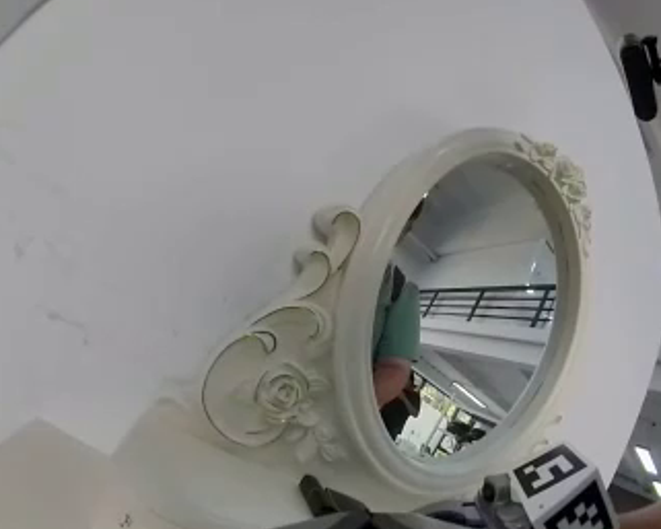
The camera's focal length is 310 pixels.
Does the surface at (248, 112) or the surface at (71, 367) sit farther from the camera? The surface at (248, 112).
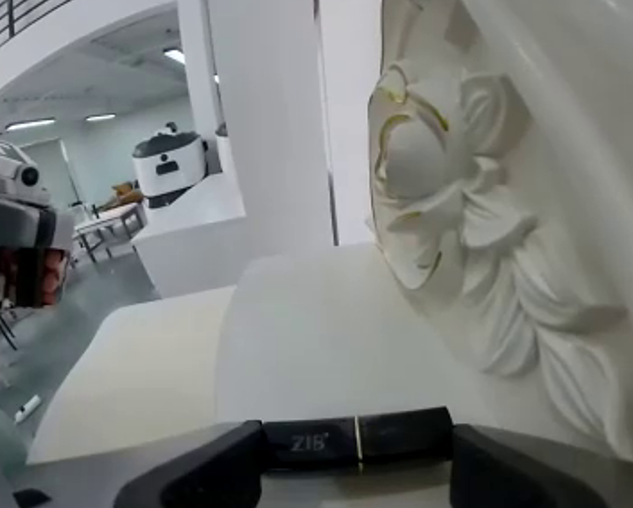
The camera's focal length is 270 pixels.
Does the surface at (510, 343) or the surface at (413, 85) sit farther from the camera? The surface at (413, 85).
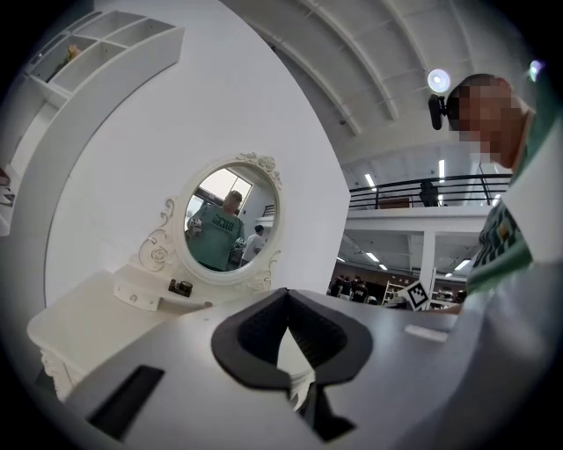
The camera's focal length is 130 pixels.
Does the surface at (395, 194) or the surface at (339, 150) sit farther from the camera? The surface at (339, 150).
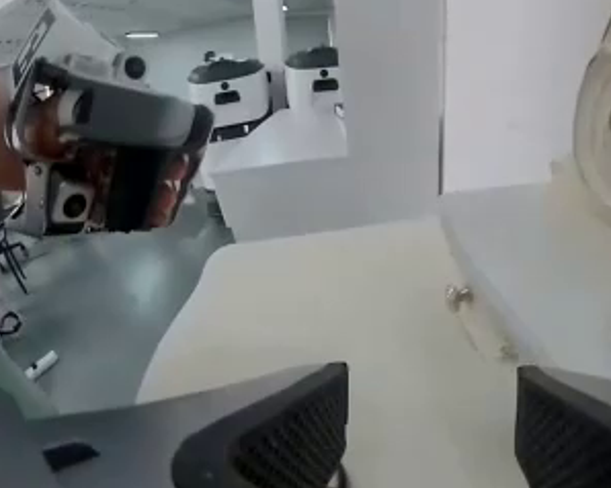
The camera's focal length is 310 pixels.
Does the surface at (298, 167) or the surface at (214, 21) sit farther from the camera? The surface at (214, 21).
